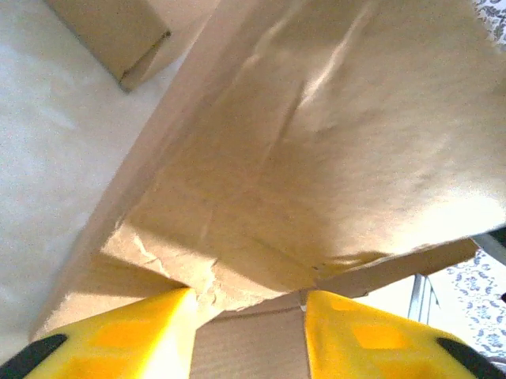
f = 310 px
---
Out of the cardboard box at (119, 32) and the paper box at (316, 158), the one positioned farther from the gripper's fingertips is the cardboard box.
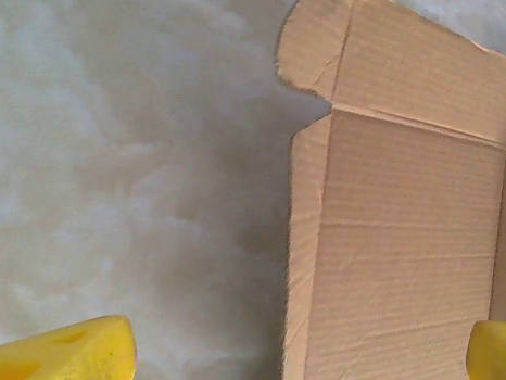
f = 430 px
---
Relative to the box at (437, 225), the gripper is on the left.
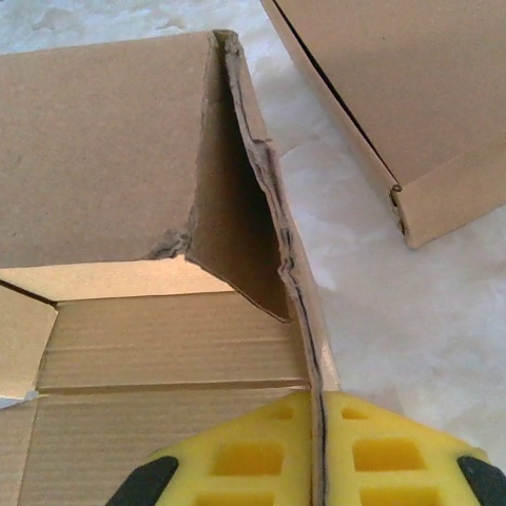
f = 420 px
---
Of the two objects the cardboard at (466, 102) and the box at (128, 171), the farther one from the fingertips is the cardboard.
